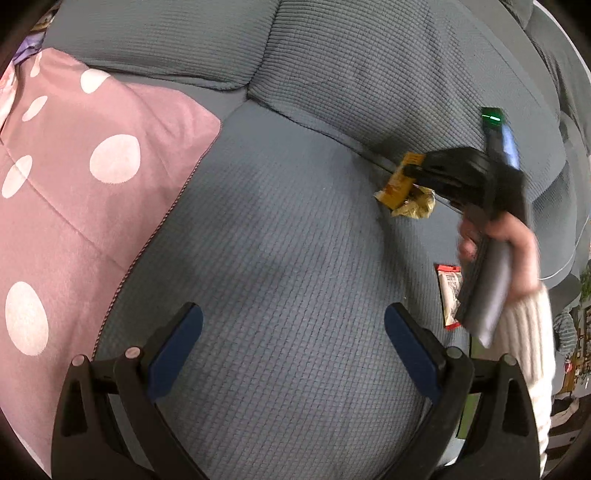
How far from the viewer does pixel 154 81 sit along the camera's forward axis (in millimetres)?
240

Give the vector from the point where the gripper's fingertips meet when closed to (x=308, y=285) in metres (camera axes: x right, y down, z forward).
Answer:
(0.013, 0.009, 0.088)

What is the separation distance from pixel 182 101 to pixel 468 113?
0.424 meters

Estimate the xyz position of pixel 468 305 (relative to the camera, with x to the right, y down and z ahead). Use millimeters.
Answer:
(144, 53, 143)

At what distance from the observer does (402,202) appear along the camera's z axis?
284 millimetres

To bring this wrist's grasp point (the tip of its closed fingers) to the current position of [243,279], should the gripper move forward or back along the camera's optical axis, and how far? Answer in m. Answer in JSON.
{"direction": "forward", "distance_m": 0.070}

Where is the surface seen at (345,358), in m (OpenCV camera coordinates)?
(0.049, 0.115, 0.198)

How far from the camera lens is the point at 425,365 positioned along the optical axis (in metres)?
0.070

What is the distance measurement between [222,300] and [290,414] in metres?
0.121

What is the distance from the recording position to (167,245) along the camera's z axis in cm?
18.9

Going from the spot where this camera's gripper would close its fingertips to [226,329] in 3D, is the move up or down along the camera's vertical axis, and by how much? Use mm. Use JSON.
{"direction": "down", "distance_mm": 41}

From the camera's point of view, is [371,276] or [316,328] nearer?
[316,328]

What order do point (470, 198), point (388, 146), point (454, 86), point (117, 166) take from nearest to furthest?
point (470, 198)
point (117, 166)
point (454, 86)
point (388, 146)

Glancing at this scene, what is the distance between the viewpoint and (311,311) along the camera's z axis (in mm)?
208

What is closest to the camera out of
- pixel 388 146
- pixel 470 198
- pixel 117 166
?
pixel 470 198

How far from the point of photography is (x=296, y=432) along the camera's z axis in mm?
151

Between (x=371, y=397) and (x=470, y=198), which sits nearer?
(x=470, y=198)

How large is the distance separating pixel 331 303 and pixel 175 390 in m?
0.169

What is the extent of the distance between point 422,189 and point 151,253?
312 millimetres

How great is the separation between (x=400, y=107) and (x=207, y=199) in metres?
0.288

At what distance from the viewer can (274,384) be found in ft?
0.551

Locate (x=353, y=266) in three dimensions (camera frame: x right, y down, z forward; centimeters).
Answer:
(6.3, 2.8, 24.6)

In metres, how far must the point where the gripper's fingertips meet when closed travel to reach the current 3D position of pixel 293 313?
0.078

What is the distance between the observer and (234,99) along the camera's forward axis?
0.314 metres

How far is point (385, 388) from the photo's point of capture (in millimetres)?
195

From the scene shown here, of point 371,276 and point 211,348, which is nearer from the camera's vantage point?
point 211,348

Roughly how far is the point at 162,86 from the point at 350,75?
280 millimetres
